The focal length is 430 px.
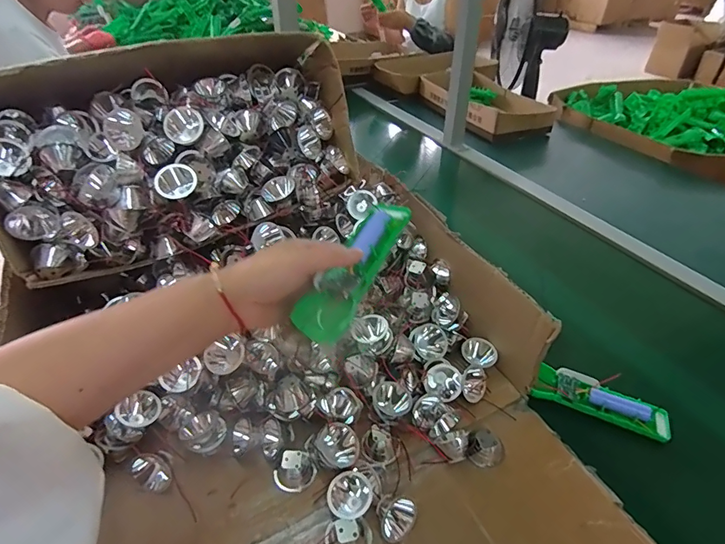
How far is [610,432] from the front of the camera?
0.643 m

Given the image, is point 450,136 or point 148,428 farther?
point 450,136

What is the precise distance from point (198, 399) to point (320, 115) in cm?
38.5

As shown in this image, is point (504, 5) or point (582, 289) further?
point (504, 5)

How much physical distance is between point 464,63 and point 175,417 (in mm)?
867

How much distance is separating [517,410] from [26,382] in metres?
0.476

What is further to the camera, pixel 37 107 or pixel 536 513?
pixel 37 107

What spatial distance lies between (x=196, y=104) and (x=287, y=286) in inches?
11.47

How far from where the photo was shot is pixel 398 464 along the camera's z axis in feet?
1.511

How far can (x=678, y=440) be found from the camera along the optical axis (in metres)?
0.581

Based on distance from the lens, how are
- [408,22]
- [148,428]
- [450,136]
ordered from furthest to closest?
[408,22] > [450,136] > [148,428]

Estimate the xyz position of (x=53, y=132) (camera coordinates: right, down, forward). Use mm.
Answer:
(-315, -142, 433)

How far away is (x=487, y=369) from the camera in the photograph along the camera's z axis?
546mm

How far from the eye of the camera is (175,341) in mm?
311

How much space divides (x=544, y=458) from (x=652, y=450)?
23.8 cm

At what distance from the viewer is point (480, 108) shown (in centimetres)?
107.1

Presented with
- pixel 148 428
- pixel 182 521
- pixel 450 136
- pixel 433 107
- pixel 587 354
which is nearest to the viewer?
pixel 182 521

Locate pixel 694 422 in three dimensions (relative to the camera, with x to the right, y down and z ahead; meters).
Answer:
(0.437, 0.198, 0.581)

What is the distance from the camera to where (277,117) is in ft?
1.743

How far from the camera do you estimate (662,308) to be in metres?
0.696

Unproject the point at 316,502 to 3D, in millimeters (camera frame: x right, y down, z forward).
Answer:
(-46, 227, 425)

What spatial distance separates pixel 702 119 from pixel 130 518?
4.444ft

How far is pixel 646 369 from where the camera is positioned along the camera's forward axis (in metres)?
0.673
